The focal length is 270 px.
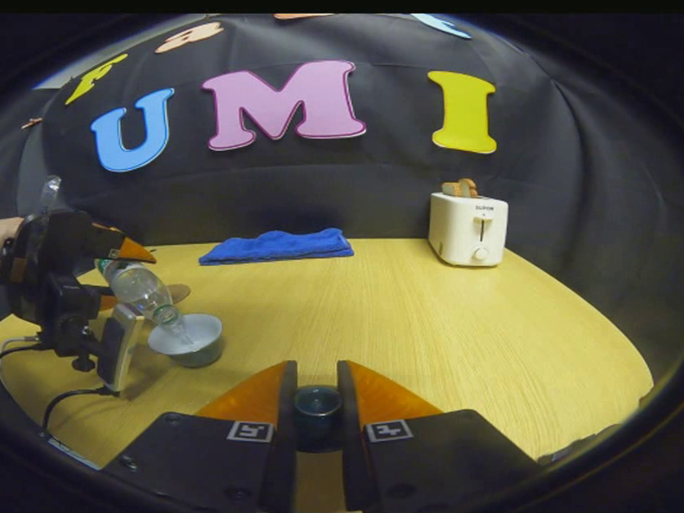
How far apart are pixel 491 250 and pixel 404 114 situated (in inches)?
15.16

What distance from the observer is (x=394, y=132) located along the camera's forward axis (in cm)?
53.4

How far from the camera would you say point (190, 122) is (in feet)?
1.638

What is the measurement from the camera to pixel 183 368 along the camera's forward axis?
0.221 metres

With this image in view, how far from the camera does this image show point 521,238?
636 millimetres

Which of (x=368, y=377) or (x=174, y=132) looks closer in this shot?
(x=368, y=377)

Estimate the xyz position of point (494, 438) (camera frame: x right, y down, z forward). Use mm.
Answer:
(50, 62, 51)

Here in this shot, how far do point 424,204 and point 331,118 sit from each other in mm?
325

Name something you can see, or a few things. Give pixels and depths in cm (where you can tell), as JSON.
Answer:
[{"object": "teacup lid", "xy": [316, 403], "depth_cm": 9.7}, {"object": "brown coaster", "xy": [176, 293], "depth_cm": 40.8}, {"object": "wooden table", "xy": [444, 337], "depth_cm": 27.8}, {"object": "folded blue towel", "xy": [277, 246], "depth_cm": 58.6}, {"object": "white toaster", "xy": [467, 229], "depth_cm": 44.0}, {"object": "black cable", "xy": [59, 398]}]

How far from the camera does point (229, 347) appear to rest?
26.9 centimetres

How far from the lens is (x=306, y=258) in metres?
0.564

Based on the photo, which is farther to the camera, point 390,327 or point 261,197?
point 261,197

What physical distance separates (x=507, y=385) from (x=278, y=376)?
0.721 feet

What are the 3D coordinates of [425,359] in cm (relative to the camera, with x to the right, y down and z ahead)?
(9.0, 12.0, 24.3)

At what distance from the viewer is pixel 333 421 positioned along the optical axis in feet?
0.292

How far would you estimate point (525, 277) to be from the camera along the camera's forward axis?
0.418 meters

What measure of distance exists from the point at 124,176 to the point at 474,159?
96.6 cm

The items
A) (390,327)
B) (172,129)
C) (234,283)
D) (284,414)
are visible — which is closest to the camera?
(284,414)
